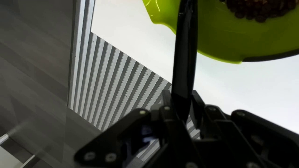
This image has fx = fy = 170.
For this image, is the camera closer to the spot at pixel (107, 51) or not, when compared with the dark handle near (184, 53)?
No.
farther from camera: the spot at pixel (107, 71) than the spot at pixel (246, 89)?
Yes.
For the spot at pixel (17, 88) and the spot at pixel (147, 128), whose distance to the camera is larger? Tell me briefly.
That would be the spot at pixel (17, 88).
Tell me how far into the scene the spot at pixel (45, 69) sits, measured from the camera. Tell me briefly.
The spot at pixel (45, 69) sits about 1905 mm away.
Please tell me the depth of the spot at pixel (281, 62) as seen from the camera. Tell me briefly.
It's roughly 238 mm from the lens.
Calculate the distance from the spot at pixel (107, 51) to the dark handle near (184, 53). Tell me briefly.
Straight line: 269 mm.
